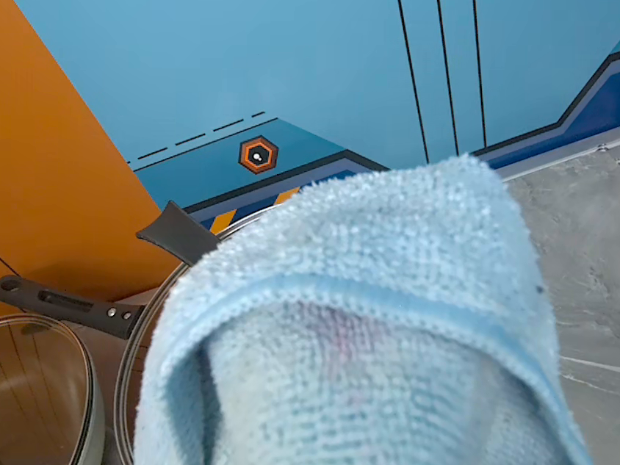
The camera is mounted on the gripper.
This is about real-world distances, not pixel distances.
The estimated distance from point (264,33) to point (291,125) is 9.6 centimeters.
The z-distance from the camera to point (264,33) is 49.4 centimeters.
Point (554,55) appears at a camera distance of 53.7 centimeters.
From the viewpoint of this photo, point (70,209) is 59.6 centimeters away.
